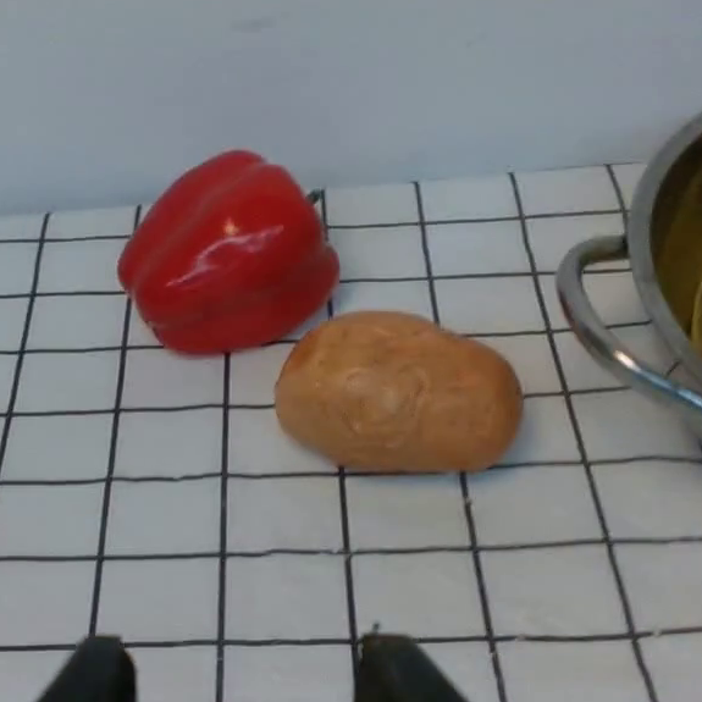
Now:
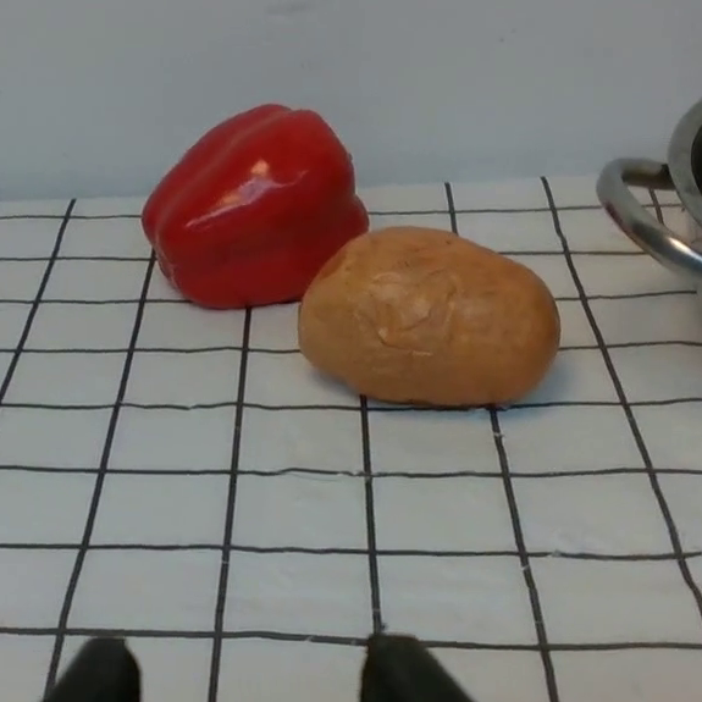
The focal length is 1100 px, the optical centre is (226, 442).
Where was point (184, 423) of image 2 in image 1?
[173, 497]
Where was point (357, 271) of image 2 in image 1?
[329, 366]
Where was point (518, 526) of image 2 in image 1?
[486, 608]
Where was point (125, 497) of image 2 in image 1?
[123, 587]
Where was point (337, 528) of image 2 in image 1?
[321, 615]
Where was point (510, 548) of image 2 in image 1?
[479, 633]
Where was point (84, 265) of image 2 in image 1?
[64, 303]
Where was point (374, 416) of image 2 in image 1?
[351, 483]
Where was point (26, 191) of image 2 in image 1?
[0, 207]
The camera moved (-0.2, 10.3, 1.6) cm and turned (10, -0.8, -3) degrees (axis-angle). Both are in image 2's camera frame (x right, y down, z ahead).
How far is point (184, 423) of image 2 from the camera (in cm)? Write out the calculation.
Match in image 1: (173, 497)
Lens distortion: small
Without the rotation = (173, 497) rotated by (-10, 0.8, 3) degrees = (179, 690)
Parallax in y = 690 - 423 = 267 px
Pixels from centre = 690 - 442 = 248 px
Depth = (focal length · move down - pixels from centre · move ahead) / parallax = (1100 · 10.3 - 248 · 1.6) / 267 = (11330 - 396.8) / 267 = 10933.2 / 267 = 40.9 cm
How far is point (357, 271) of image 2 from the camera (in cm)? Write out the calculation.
Match in image 1: (329, 366)
Lens distortion: small
Without the rotation = (329, 366) rotated by (-10, 0.8, 3) degrees = (344, 564)
Parallax in y = 564 - 271 = 293 px
Pixels from centre = 564 - 442 = 122 px
Depth = (focal length · move down - pixels from centre · move ahead) / parallax = (1100 · 10.3 - 122 · 1.6) / 293 = (11330 - 195.2) / 293 = 11134.8 / 293 = 38.0 cm
